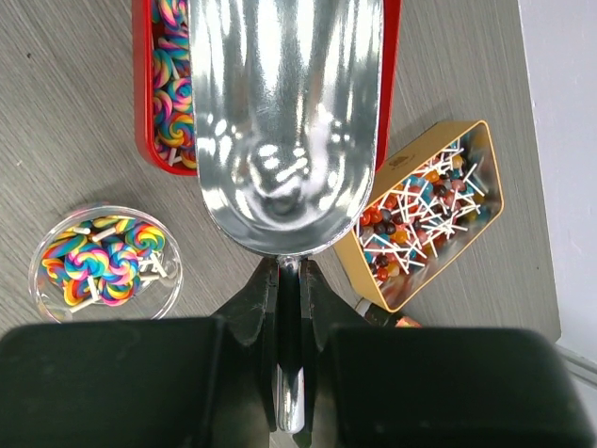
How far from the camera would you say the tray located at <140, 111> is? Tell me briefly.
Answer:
About 227 millimetres from the camera.
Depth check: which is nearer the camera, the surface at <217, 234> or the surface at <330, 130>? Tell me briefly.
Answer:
The surface at <330, 130>, by the look of it.
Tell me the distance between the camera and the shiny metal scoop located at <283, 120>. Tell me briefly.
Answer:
Estimated at 115 millimetres.
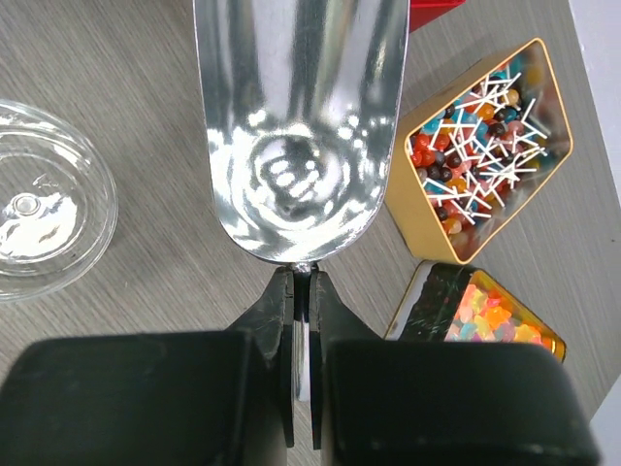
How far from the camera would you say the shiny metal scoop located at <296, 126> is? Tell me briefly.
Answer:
About 125 millimetres from the camera.
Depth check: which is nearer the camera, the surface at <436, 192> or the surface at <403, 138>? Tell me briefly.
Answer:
The surface at <403, 138>, by the look of it.
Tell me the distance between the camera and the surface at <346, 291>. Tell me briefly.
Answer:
Estimated at 303 millimetres.
